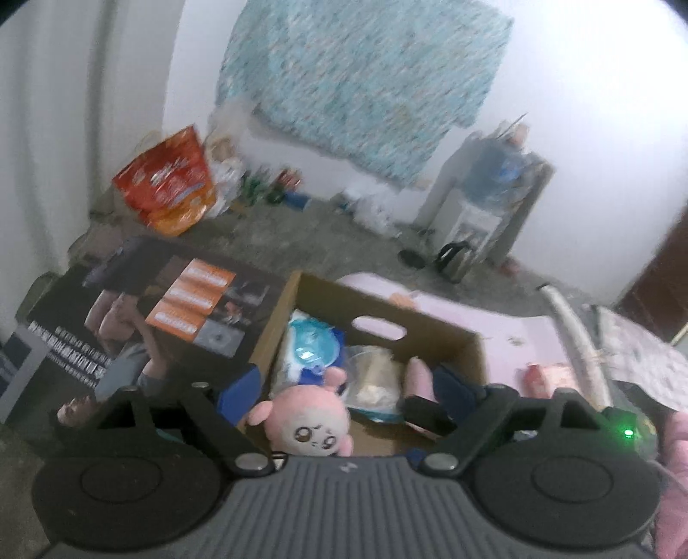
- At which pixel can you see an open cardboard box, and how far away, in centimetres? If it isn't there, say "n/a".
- [430, 323], 45.8 centimetres
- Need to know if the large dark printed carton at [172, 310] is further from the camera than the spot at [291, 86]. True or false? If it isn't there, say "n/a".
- false
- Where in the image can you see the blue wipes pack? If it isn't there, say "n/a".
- [310, 348]
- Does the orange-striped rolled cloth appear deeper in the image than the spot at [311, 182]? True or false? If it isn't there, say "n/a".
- n/a
